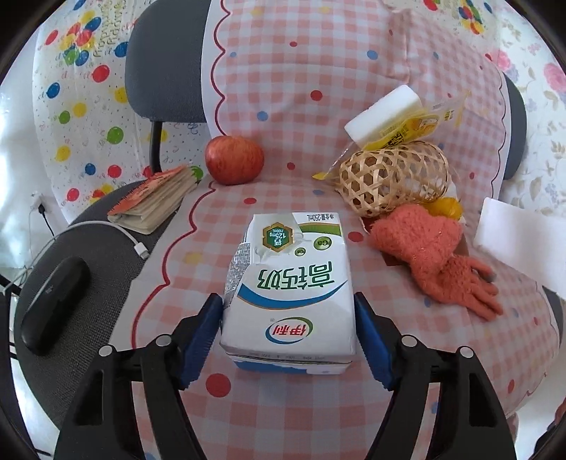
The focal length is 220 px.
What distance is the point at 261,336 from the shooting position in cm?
9.3

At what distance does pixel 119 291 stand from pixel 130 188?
180 mm

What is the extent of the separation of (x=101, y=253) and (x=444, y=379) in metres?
0.270

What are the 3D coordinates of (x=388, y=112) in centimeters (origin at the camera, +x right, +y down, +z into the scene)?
(11.6, -14.4, 19.3)

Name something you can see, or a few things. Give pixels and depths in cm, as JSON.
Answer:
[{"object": "milk carton", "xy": [290, 290], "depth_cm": 11.2}, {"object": "basket", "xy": [392, 177], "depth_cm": 17.9}, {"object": "chair seat", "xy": [290, 417], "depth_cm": 9.2}]

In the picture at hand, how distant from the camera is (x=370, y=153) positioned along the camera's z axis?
7.30 inches

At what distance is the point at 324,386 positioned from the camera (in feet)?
0.347

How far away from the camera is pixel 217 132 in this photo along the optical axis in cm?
28.5

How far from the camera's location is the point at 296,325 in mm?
96

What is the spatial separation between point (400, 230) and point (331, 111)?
0.183 meters

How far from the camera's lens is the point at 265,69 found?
0.216 m

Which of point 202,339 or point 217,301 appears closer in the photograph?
point 202,339

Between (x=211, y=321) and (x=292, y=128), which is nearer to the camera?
(x=211, y=321)

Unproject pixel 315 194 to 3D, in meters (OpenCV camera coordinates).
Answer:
(0.037, -0.058, 0.264)

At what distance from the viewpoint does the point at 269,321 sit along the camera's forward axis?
0.099m

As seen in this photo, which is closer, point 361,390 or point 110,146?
point 361,390

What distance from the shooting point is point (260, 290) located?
11.4cm

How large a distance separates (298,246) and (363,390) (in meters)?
0.100
